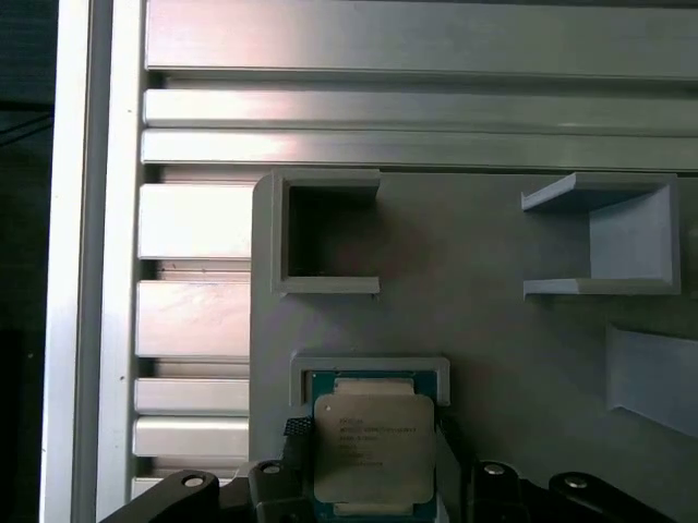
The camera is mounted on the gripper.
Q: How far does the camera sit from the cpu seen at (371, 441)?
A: 5.9 inches.
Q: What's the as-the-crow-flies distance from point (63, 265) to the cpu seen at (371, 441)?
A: 5.6 inches.
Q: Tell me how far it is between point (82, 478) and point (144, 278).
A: 3.3 inches.
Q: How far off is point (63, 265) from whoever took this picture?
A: 6.9 inches.
